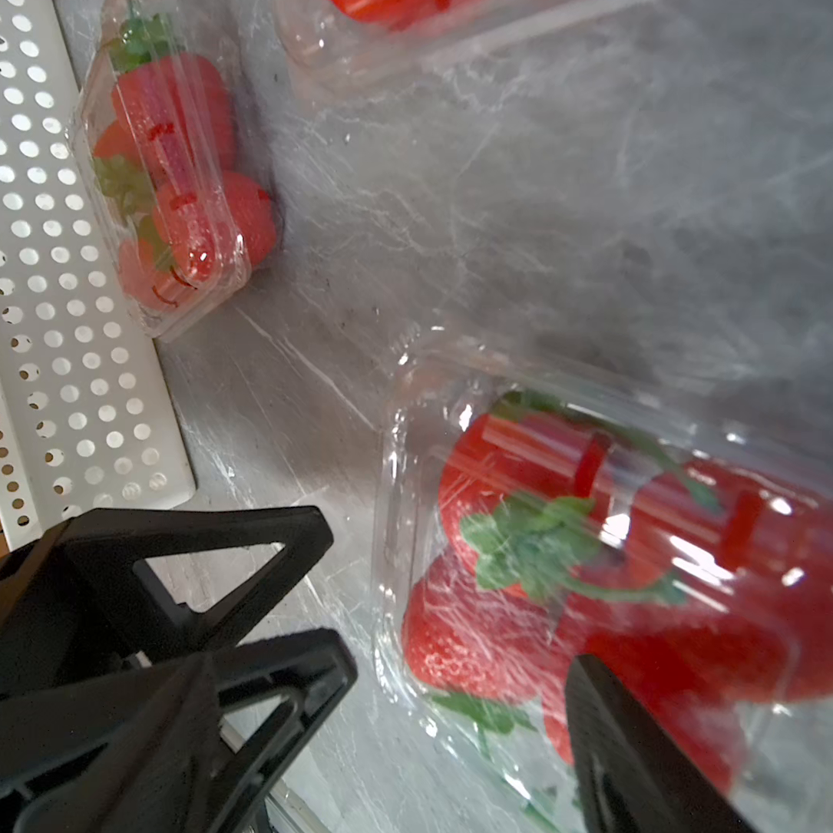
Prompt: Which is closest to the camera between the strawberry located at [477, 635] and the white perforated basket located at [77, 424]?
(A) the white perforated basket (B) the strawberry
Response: B

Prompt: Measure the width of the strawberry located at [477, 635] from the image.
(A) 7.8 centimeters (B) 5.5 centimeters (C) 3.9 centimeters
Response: C

